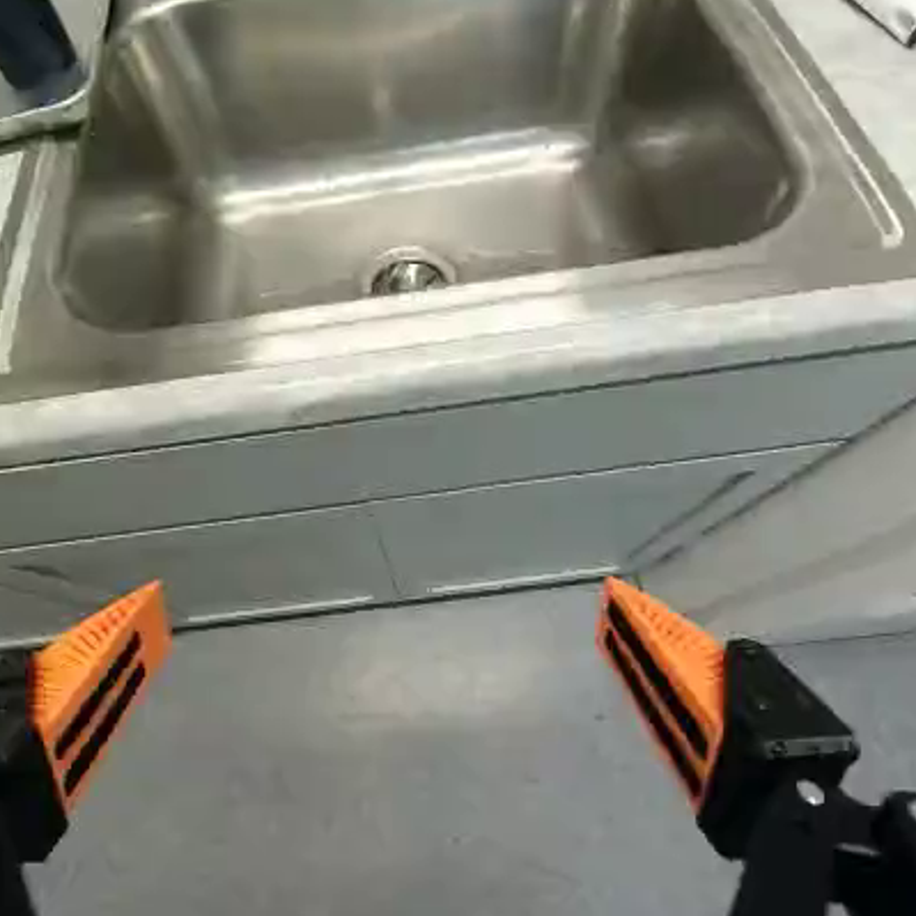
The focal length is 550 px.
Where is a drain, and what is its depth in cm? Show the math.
Location: (405, 269)
Endpoints: (375, 273), (448, 266)
Size in pixels = sqrt((448 - 375)**2 + (273 - 266)**2) = 73 px
Actual size ~ 7.9 cm
Depth = focal length * actual size / size in pixels = 550 * 7.9 / 73 = 59.5 cm
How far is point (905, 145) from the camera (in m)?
0.347
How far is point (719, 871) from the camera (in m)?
0.736
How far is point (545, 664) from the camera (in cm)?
85.3
